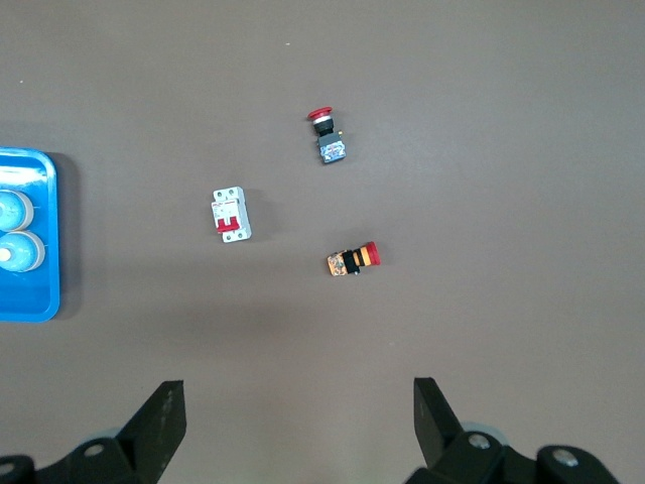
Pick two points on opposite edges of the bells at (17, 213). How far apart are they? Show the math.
Actual size ≈ 5.6 cm
Edges: (17, 192), (17, 229)
Apparent size = 229 - 192 = 37 px
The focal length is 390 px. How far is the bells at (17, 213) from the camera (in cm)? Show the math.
Depth = focal length * actual size / apparent size = 390 * 5.6 / 37 = 59.0 cm
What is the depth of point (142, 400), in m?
0.648
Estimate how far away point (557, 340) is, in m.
0.639
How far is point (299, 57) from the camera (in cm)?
58.3
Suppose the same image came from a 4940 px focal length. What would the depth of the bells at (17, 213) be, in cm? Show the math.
Depth = focal length * actual size / apparent size = 4940 * 5.6 / 37 = 747.7 cm
